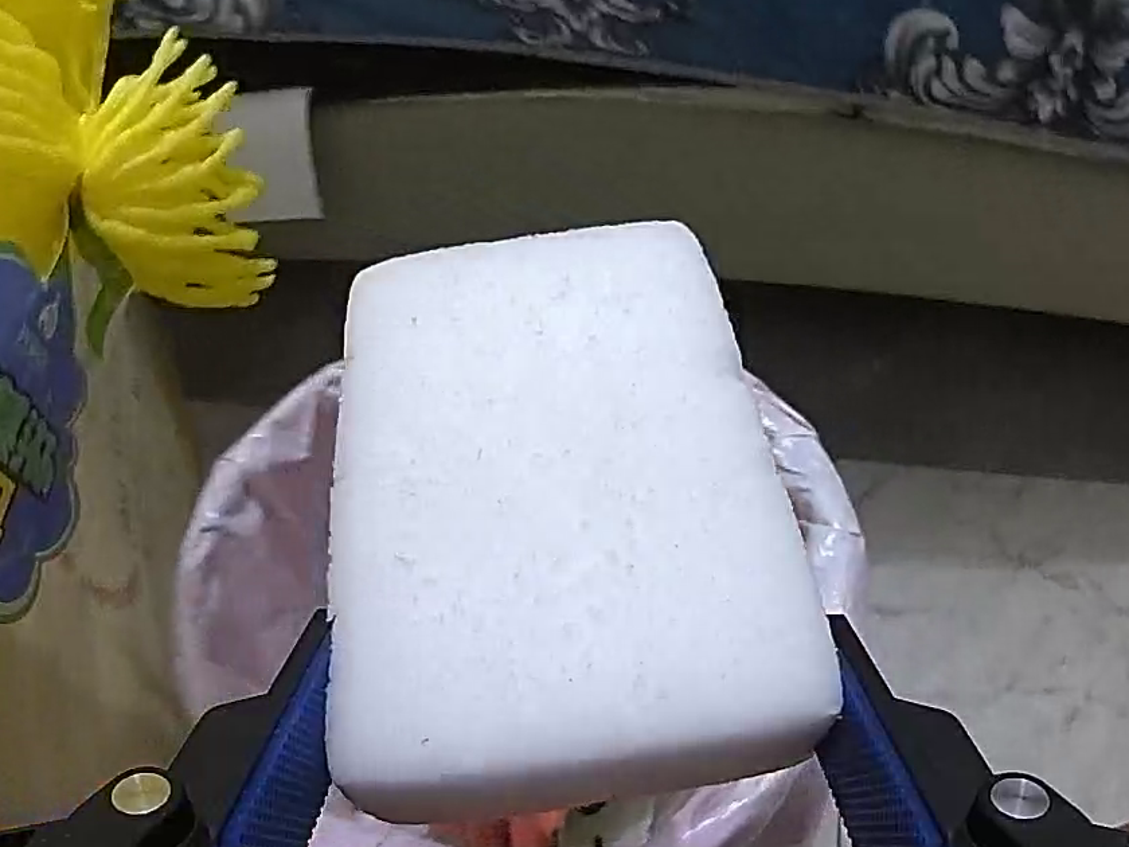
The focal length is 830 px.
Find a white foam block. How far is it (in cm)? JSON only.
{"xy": [573, 592], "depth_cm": 10.8}
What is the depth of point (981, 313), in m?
0.78
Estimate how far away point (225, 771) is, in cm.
8.0
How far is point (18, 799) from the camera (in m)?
0.16
